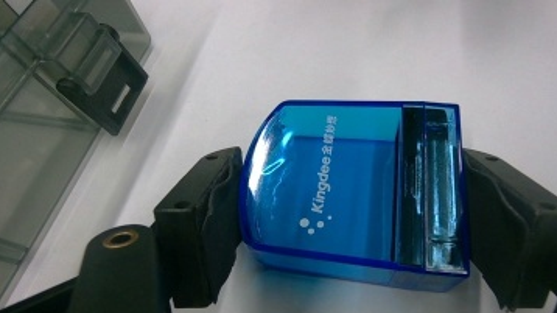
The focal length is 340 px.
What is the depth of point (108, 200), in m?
0.11
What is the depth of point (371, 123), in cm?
9.4
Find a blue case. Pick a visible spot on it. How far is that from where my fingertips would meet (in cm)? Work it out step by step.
Where the fingertips would meet: at (354, 206), depth ≈ 11.2 cm
Blue case: at (355, 193), depth ≈ 8.7 cm
Forward = object depth - fingertip depth = 8.7 - 11.2 = -2.5 cm
Right of the fingertips ≈ -0.2 cm
Down from the fingertips ≈ -0.5 cm
Distance = √(forward² + right² + down²) = √((-2.5)² + (-0.2)² + (-0.5)²) = 2.6 cm
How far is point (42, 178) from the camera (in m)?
0.10
